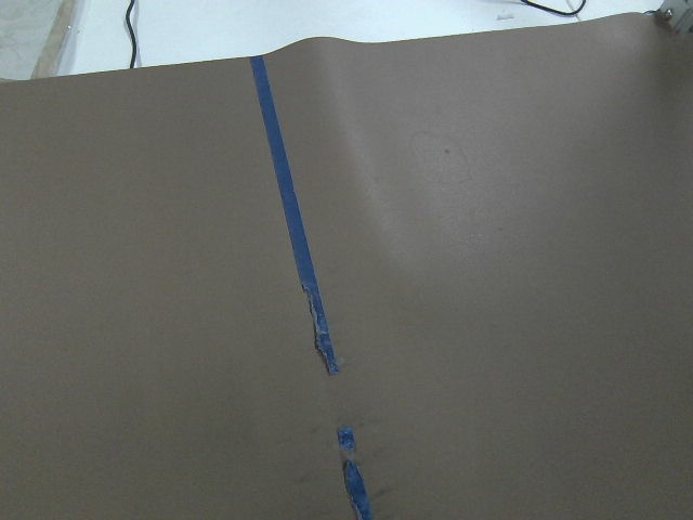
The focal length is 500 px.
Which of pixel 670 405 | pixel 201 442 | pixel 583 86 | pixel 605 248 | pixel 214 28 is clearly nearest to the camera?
pixel 201 442

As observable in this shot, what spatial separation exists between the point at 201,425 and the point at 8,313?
13.2 centimetres

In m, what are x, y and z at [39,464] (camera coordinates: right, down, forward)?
(-0.158, 0.103, 0.257)

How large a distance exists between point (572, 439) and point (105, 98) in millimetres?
382

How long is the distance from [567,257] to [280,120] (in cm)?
22.2

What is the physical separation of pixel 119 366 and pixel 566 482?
25.5 centimetres

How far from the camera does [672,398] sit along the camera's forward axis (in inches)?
11.79

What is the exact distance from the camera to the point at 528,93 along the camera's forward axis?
40.2 cm

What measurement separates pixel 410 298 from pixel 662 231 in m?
0.191

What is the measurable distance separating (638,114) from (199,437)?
400mm

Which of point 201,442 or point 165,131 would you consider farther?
point 165,131

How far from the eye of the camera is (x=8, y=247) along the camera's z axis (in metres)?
0.308

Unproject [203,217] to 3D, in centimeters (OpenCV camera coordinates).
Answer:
(-9.4, -3.0, 32.8)

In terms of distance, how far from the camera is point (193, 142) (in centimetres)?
35.3

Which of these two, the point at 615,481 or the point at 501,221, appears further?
the point at 501,221

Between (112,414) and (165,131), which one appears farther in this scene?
(165,131)

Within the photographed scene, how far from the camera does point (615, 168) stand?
1.230ft

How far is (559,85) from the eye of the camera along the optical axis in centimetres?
40.9

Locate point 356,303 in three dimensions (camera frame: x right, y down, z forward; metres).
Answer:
(0.006, 0.025, 0.310)

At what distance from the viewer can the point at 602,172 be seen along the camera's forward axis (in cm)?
37.2

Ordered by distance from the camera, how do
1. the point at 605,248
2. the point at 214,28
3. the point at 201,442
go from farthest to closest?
the point at 214,28 > the point at 605,248 > the point at 201,442

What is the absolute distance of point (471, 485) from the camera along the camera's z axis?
26.9 centimetres

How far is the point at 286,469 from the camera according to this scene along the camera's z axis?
0.871ft
